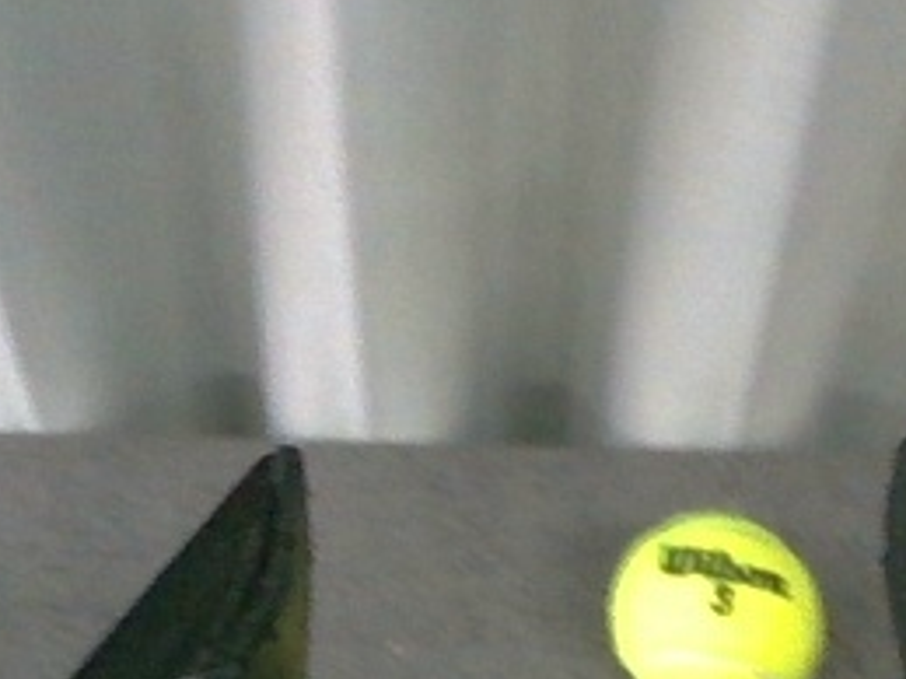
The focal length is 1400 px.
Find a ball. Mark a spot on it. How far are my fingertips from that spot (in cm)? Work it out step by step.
Where the fingertips would meet: pixel (568, 496), depth ≈ 10.2 cm
Ball: pixel (715, 603), depth ≈ 45.8 cm
Ahead = object depth − fingertip depth = 45.8 − 10.2 = 35.6 cm
Right of the fingertips ≈ 7.9 cm
Down from the fingertips ≈ 11.0 cm
Total distance = √(ahead² + right² + down²) = √(35.6² + 7.9² + 11.0²) = 38.1 cm
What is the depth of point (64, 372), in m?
0.573
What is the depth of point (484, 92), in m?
0.497
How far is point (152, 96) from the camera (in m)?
0.507
